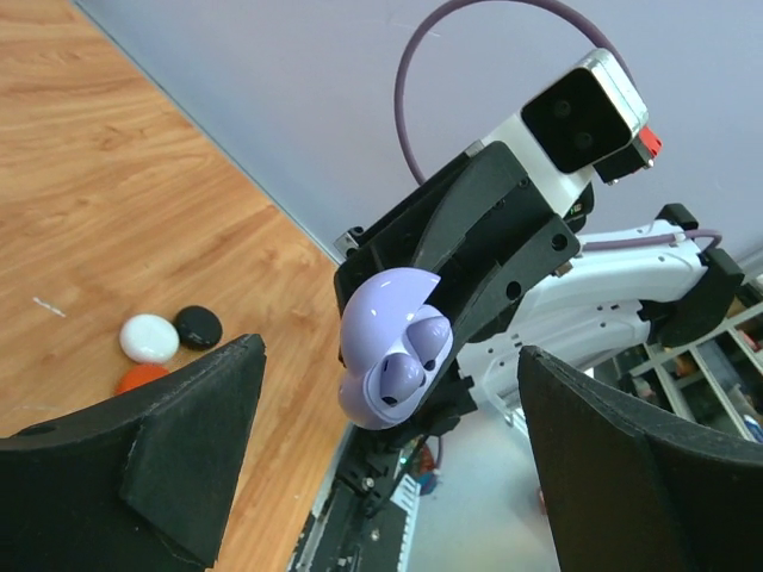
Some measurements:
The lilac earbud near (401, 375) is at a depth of 0.14 metres.
